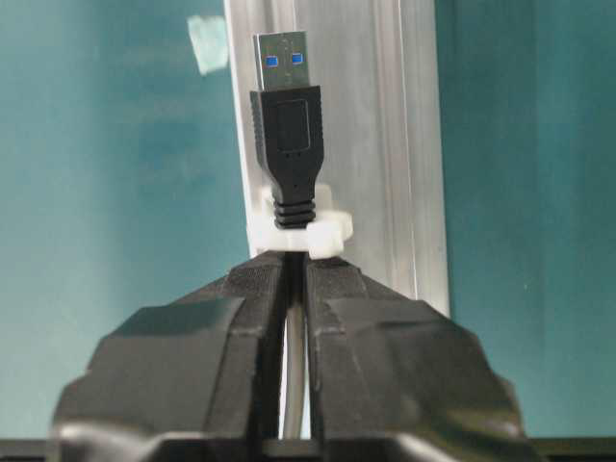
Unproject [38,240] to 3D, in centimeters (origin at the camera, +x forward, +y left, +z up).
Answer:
(20.2, 8.5, 0.0)

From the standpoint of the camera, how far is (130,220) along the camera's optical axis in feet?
0.668

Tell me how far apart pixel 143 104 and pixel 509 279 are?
138mm

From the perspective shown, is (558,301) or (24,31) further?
(558,301)

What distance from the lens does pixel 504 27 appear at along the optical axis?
0.675ft

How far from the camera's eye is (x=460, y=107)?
0.687 feet

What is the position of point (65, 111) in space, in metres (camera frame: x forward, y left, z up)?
(0.195, 0.074, 0.040)

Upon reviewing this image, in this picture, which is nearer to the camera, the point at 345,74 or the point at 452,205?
the point at 345,74

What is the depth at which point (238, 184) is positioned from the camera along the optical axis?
0.205 metres

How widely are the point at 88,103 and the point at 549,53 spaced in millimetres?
151

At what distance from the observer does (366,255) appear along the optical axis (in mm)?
194

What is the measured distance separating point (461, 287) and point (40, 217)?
143 millimetres

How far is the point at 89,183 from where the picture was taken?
0.200 metres

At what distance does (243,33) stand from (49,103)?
65 millimetres

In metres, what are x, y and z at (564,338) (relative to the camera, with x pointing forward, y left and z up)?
(0.228, -0.095, -0.036)

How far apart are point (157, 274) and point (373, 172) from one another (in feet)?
0.259

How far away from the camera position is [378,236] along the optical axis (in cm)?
19.3

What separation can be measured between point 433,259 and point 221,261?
0.227 ft

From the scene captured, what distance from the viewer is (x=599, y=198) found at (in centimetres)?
22.0

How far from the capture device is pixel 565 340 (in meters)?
0.228
